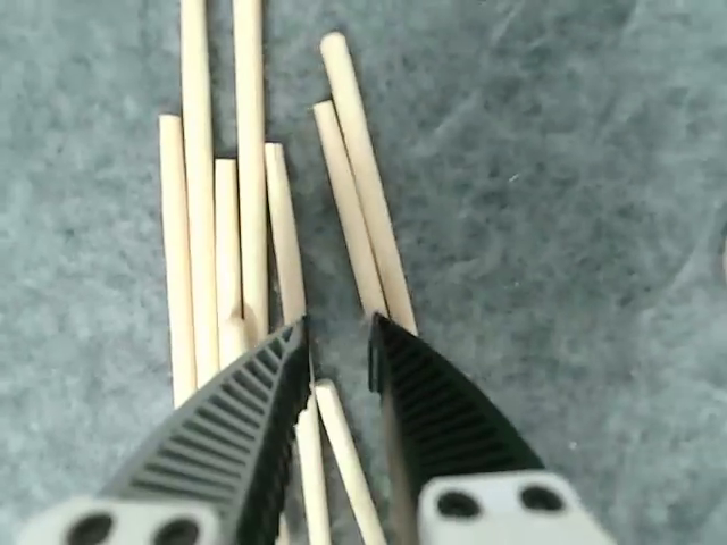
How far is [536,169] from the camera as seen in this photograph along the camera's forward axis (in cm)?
11.8

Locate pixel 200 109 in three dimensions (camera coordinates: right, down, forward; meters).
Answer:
(-0.036, -0.038, 0.114)

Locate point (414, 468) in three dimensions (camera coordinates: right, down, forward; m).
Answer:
(0.009, 0.031, 0.084)

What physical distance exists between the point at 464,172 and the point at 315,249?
3.9cm

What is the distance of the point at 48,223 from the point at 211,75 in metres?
0.053

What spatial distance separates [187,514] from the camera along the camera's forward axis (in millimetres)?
72

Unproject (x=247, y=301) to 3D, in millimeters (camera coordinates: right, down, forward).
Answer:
(-27, 5, 123)

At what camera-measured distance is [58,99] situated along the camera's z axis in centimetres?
11.7

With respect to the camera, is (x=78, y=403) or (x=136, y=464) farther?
(x=78, y=403)

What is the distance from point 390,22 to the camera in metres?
0.112

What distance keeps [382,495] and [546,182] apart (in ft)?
0.297

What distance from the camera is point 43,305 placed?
0.128 metres

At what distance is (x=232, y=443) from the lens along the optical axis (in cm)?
8.9

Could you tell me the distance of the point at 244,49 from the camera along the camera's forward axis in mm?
111

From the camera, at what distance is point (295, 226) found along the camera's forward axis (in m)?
0.123

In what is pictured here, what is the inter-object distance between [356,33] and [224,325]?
73 millimetres

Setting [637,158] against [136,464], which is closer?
[136,464]

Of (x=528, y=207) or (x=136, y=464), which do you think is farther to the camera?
(x=528, y=207)

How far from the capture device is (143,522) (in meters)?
0.070

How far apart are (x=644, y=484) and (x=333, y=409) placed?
8.3 centimetres

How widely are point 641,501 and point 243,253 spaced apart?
120 mm
